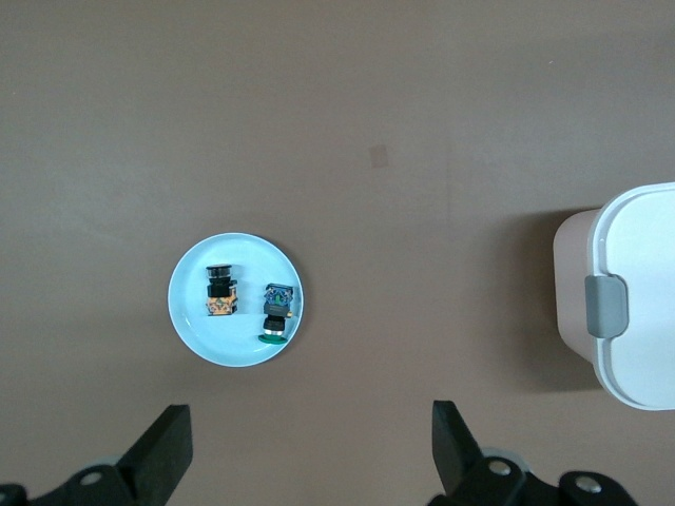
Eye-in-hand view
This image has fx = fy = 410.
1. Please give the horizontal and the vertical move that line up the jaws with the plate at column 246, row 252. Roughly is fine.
12 centimeters left and 3 centimeters up.
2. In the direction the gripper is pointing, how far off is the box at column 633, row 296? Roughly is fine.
25 centimeters.
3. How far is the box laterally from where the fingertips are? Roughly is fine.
31 centimeters right.
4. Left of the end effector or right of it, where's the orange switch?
Left.
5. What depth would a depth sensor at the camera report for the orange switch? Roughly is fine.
54 centimeters.
